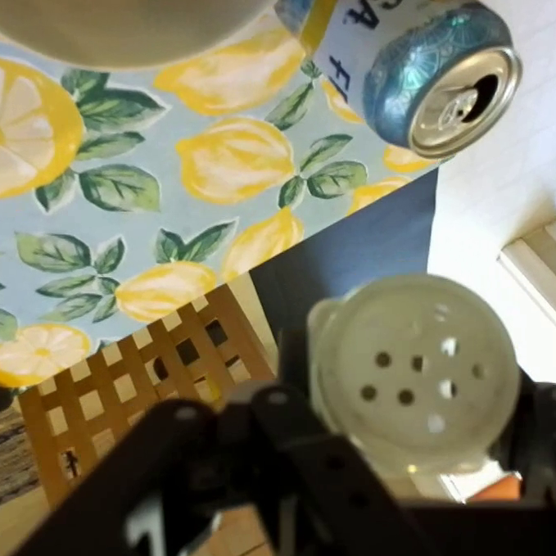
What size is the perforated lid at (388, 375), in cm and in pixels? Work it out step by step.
True span ≈ 4.6 cm
Opposite edges: (312, 379), (517, 369)
Apparent span = √((517 - 312)² + (379 - 369)²) = 205 px
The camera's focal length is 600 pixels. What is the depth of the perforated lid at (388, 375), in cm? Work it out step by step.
Depth = focal length · true span / apparent span = 600 · 4.6 / 205 = 13.5 cm
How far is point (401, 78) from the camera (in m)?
0.233
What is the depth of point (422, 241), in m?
2.156
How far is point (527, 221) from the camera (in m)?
2.458
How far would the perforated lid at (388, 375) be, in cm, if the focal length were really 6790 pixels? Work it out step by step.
Depth = focal length · true span / apparent span = 6790 · 4.6 / 205 = 152.4 cm
